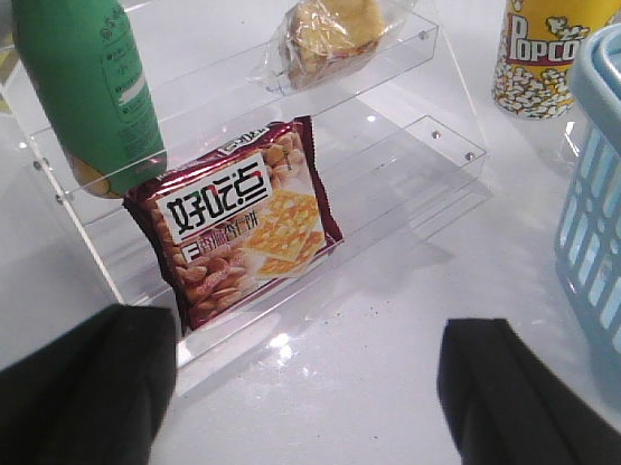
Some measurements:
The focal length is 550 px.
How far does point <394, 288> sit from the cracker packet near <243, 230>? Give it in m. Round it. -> ~0.14 m
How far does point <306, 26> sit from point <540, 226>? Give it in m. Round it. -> ~0.27 m
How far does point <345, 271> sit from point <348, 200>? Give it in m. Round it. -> ~0.08 m
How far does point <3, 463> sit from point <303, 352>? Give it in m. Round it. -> ~0.35 m
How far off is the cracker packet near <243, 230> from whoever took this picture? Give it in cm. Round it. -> ~39 cm
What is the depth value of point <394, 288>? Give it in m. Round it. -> ~0.45 m
